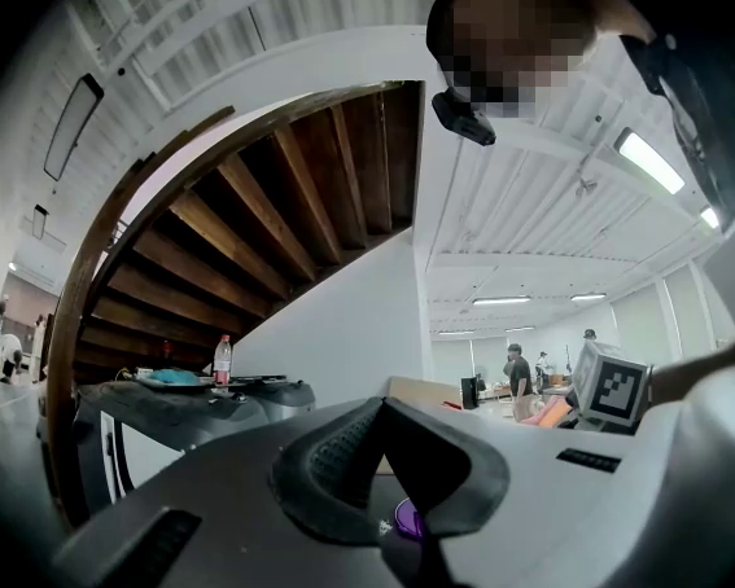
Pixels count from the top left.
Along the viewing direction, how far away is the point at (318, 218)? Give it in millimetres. Approx. 1183 mm.
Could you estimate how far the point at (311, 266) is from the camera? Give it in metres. Approx. 1.595 m.
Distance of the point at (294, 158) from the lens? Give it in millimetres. Approx. 828 mm.
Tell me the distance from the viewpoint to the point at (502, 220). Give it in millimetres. Approx. 1745 mm.
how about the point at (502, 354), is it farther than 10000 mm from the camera No.
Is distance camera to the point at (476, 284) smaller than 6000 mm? Yes.
